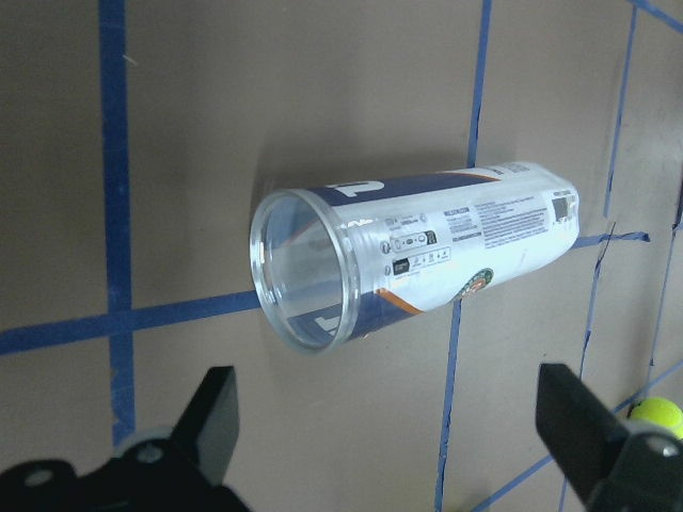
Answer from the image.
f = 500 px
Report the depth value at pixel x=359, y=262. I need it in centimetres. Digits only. 20.4
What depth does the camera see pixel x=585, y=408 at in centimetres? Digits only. 11.7
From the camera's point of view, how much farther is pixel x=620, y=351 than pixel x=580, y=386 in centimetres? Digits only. 49.7
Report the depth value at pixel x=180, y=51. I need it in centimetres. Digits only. 21.0
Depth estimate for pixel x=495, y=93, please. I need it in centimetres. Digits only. 36.0
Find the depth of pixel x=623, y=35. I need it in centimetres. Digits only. 47.7
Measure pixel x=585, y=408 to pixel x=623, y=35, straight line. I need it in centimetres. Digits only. 48.3
